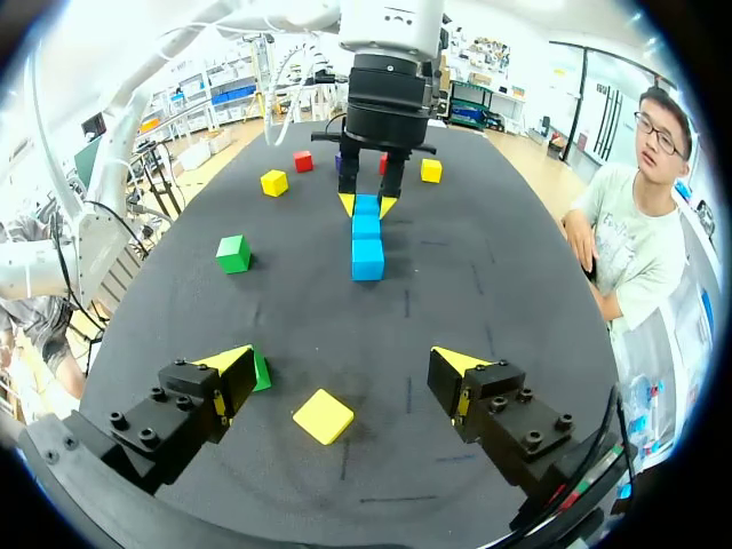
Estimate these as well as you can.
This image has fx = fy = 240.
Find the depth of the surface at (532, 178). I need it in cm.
About 195.5 cm.
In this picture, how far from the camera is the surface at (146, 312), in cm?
About 22.0 cm.
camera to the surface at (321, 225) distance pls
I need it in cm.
About 30.6 cm.
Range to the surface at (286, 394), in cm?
About 17.3 cm.
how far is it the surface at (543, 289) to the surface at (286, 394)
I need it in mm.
About 304 mm.
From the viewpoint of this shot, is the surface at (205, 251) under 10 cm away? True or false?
False.
